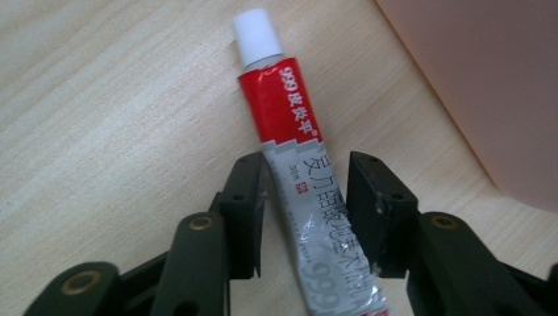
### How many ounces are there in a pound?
16 ounces

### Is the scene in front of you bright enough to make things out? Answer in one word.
Yes

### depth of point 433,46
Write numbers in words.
Ten centimetres

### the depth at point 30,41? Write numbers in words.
Nine centimetres

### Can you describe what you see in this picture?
A red and silver-white tube with a white cap lies on a light wood-grain surface between two black gripper fingers, with a smooth pinkish object in the upper right corner.

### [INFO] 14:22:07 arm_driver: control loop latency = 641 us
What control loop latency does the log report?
The log reports a latency of 641 us.

